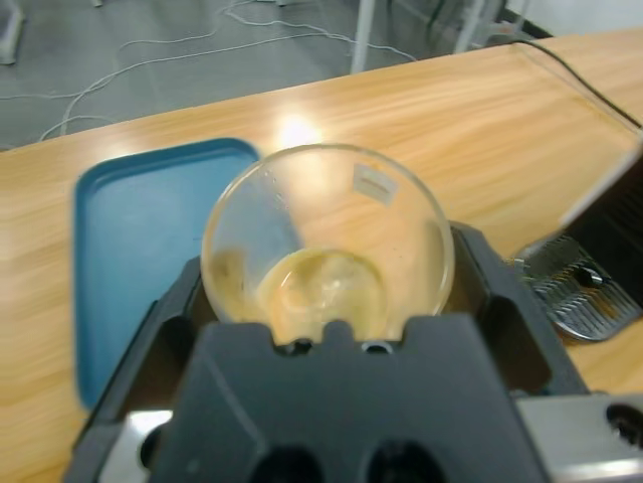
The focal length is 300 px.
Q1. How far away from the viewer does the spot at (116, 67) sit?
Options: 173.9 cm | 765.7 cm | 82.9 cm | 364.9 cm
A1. 173.9 cm

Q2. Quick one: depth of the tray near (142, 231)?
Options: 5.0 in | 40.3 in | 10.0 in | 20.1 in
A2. 10.0 in

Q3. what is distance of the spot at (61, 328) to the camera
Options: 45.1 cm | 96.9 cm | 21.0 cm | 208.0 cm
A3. 21.0 cm

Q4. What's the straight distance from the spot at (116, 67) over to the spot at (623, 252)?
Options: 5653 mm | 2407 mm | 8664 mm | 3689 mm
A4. 2407 mm

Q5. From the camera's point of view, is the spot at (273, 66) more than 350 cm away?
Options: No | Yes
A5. No

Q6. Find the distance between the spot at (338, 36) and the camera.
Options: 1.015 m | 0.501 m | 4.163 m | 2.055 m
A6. 2.055 m

